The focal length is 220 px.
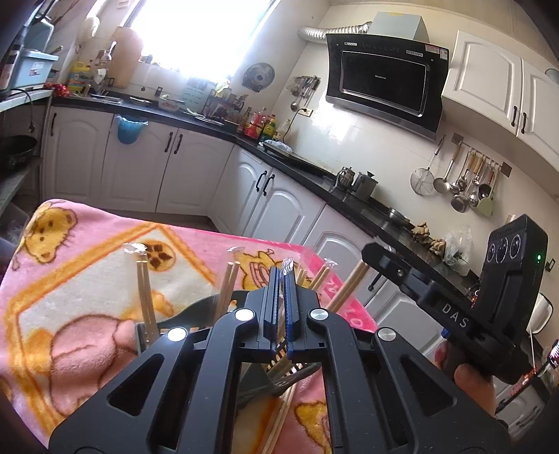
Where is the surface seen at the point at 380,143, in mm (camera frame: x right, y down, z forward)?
(676, -523, 1249)

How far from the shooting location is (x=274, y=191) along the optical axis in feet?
3.681

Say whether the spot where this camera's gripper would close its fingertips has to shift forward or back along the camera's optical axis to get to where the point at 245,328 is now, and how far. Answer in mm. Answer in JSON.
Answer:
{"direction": "back", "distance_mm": 60}

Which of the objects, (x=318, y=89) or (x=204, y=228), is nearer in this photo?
(x=204, y=228)

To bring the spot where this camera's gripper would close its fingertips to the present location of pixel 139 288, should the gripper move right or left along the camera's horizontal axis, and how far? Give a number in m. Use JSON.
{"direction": "left", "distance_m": 0.106}

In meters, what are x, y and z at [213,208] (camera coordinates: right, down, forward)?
(-0.483, -0.106, 1.542)

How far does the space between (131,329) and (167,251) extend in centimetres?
20.8

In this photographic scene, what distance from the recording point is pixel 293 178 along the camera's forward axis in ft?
3.323

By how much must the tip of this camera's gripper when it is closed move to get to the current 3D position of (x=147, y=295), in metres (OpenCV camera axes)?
(-0.102, 0.023, 0.008)

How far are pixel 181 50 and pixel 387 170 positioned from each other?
1818 mm

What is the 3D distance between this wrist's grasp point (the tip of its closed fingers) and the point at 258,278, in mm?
351

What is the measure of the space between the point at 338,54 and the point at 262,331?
5.598 feet

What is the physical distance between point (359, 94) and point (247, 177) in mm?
970

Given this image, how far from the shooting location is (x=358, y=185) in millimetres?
1198

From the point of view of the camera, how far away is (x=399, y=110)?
104.6cm

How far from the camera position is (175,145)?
3.714ft

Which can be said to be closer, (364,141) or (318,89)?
(364,141)

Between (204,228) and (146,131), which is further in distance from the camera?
(204,228)

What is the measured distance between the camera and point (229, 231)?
140.0cm

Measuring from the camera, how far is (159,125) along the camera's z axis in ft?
3.252

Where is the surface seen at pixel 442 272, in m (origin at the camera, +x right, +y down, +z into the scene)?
(0.561, 0.173, 0.570)

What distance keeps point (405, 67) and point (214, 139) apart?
1.282 meters

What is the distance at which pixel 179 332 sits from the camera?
65mm

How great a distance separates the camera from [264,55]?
1556mm

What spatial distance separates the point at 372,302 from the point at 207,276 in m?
0.631

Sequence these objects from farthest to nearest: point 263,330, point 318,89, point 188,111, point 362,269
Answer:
point 318,89, point 188,111, point 362,269, point 263,330

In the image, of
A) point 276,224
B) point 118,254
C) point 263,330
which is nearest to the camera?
point 263,330
